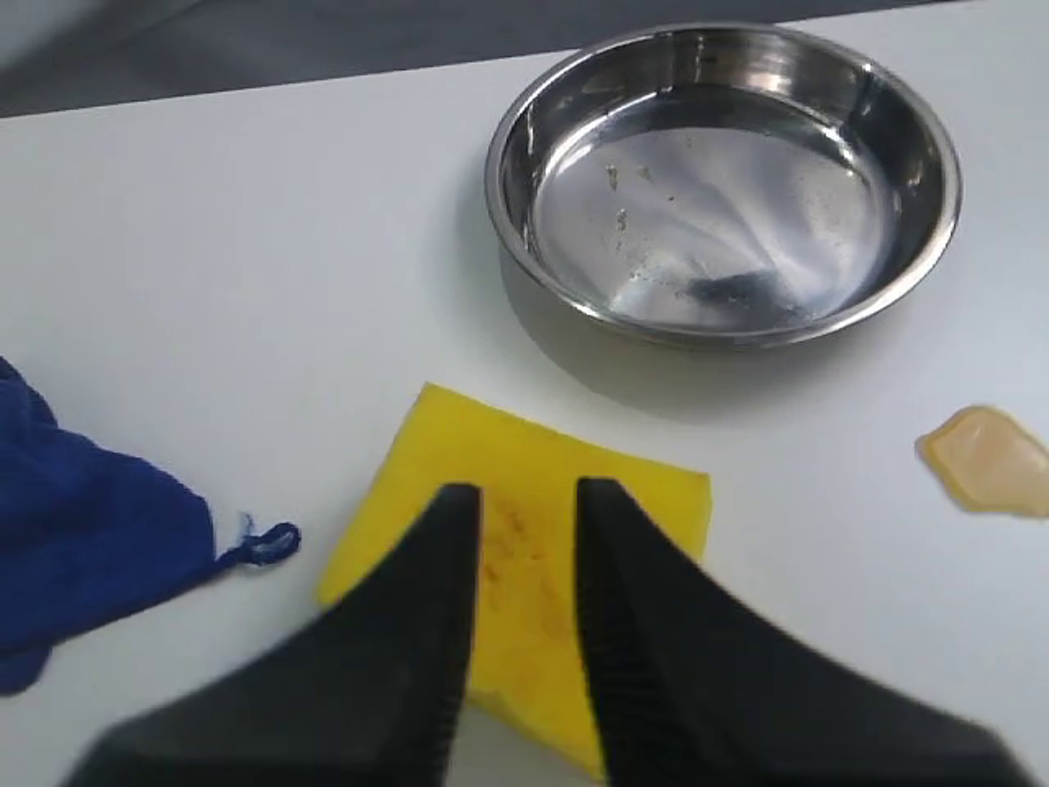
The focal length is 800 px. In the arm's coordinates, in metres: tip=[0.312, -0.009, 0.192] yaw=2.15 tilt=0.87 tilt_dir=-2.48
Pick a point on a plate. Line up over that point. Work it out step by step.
Plate: pixel (722, 182)
Going straight down, the gripper lands at: (571, 701)
Offset right in the image ~ 0.092 m
Offset up in the image ~ 0.287 m
Image right, in the arm's axes = (cos(yaw), sin(yaw)) = (cos(2.15), sin(2.15)) = (-0.547, 0.837)
Image up, in the arm's axes = (-sin(yaw), cos(yaw)) = (-0.837, -0.547)
Move = offset right * image right + offset up * image up = 0.092 * (-0.547, 0.837) + 0.287 * (-0.837, -0.547) = (-0.291, -0.080) m
Target = tip + move = (0.312, -0.009) + (-0.291, -0.080) = (0.021, -0.089) m
Length of the move = sqrt((-0.291)**2 + (-0.080)**2) = 0.302 m
Already lined up (within 0.02 m)? 0.302 >= 0.02, so no
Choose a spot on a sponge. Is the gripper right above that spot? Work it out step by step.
Sponge: pixel (528, 533)
Going straight down, the gripper lands at: (571, 701)
Offset right in the image ~ -0.013 m
Offset up in the image ~ 0.056 m
Image right, in the arm's axes = (cos(yaw), sin(yaw)) = (cos(2.15), sin(2.15)) = (-0.547, 0.837)
Image up, in the arm's axes = (-sin(yaw), cos(yaw)) = (-0.837, -0.547)
Move = offset right * image right + offset up * image up = -0.013 * (-0.547, 0.837) + 0.056 * (-0.837, -0.547) = (-0.040, -0.042) m
Target = tip + move = (0.312, -0.009) + (-0.040, -0.042) = (0.272, -0.051) m
Length of the move = sqrt((-0.040)**2 + (-0.042)**2) = 0.058 m
Lined up (within 0.02 m)? 0.058 >= 0.02, so no
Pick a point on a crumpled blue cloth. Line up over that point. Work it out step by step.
Crumpled blue cloth: pixel (82, 543)
Going straight down, the gripper lands at: (571, 701)
Offset right in the image ~ -0.223 m
Offset up in the image ~ 0.077 m
Image right, in the arm's axes = (cos(yaw), sin(yaw)) = (cos(2.15), sin(2.15)) = (-0.547, 0.837)
Image up, in the arm's axes = (-sin(yaw), cos(yaw)) = (-0.837, -0.547)
Move = offset right * image right + offset up * image up = -0.223 * (-0.547, 0.837) + 0.077 * (-0.837, -0.547) = (0.058, -0.229) m
Target = tip + move = (0.312, -0.009) + (0.058, -0.229) = (0.370, -0.238) m
Length of the move = sqrt(0.058**2 + (-0.229)**2) = 0.236 m
Already lined up (within 0.02 m)? 0.236 >= 0.02, so no
